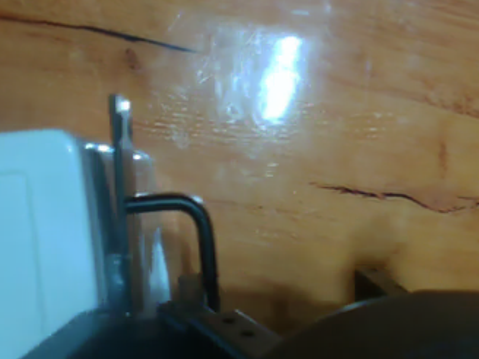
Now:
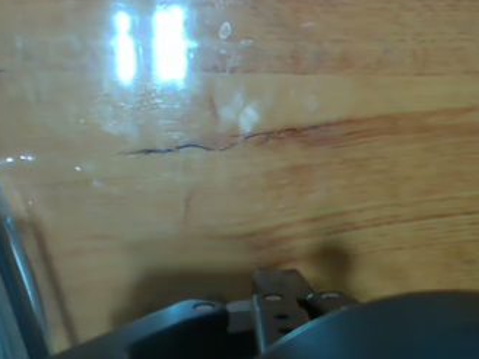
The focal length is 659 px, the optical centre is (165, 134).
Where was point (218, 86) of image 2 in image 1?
[455, 130]
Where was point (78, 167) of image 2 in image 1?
[255, 188]
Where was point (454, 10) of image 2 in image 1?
out of view
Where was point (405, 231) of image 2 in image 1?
out of view
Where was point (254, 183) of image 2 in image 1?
[475, 262]
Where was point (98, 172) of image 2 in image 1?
[279, 200]
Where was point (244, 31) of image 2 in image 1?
out of view
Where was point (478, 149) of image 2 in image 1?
out of view
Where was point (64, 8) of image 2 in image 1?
out of view
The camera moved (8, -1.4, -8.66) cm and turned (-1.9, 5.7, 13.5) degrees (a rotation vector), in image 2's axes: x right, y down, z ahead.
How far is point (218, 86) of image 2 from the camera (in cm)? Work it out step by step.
Same point in image 1: (455, 130)
Lens distortion: small
Without the rotation = (455, 130) rotated by (1.9, -5.7, -13.5) degrees = (370, 51)
Disparity in x = 370 - 218 = 152 px
Pixels from centre = 370 - 165 = 205 px
Depth = (focal length · move right - pixels from centre · move ahead) / disparity = (659 · 8 - 205 · (-8.66)) / 152 = (5272 - (-1775.3)) / 152 = 7047.3 / 152 = 46.4 cm
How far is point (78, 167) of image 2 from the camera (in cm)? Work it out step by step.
Same point in image 1: (255, 188)
Lens distortion: small
Without the rotation = (255, 188) rotated by (1.9, -5.7, -13.5) degrees = (197, 151)
Disparity in x = 197 - 78 = 119 px
Pixels from centre = 197 - 165 = 32 px
Depth = (focal length · move right - pixels from centre · move ahead) / disparity = (659 · 8 - 32 · (-8.66)) / 119 = (5272 - (-277.12)) / 119 = 5549.12 / 119 = 46.6 cm
